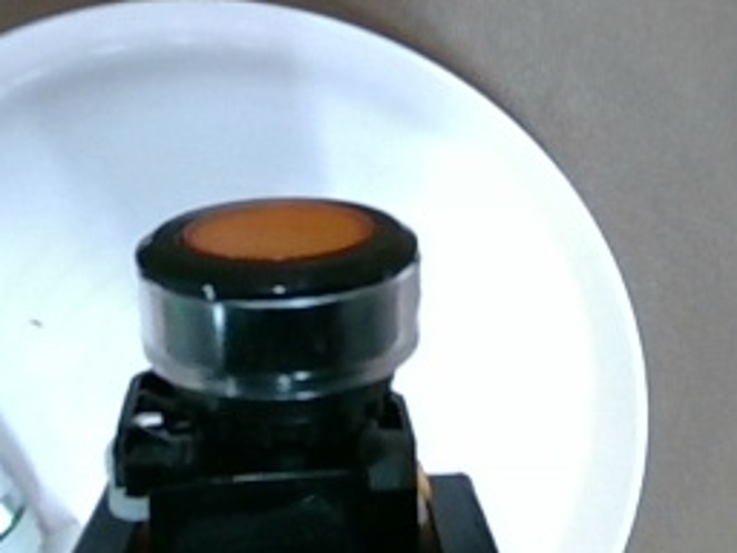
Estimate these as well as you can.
Q1. How far is the switch near column 280, row 283 from where the picture was taken? Roughly is fine.
A1. 125 mm

Q2. How far is the switch near column 280, row 283 from the point at column 211, row 450? Roughly is fine.
A2. 25 mm

Q3. How far is the plate near column 12, row 203 from where the picture was taken? Roughly is fine.
A3. 230 mm

Q4. How far does the point at column 539, row 485 lie from the point of view of this shot? Roughly is fine.
A4. 257 mm

Q5. How far is the point at column 116, row 191 from where the picture was taken? Roughly is fine.
A5. 231 mm

